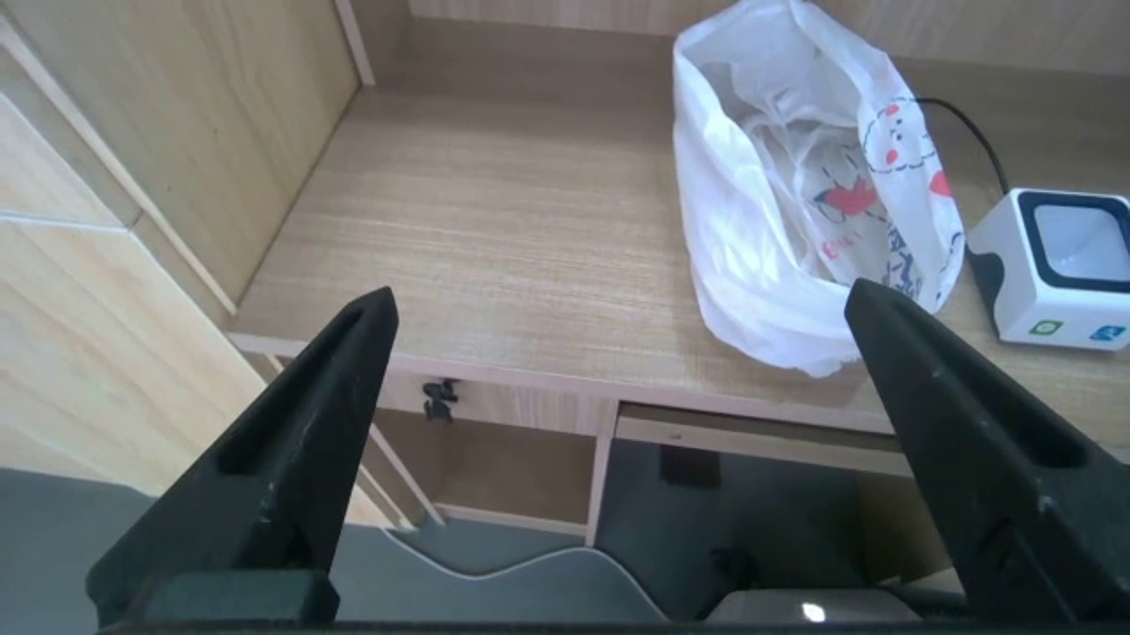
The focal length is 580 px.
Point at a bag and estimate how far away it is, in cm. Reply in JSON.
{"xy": [814, 187], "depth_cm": 53.1}
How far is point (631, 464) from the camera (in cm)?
110.4
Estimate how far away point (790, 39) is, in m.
0.522
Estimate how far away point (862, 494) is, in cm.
103.9
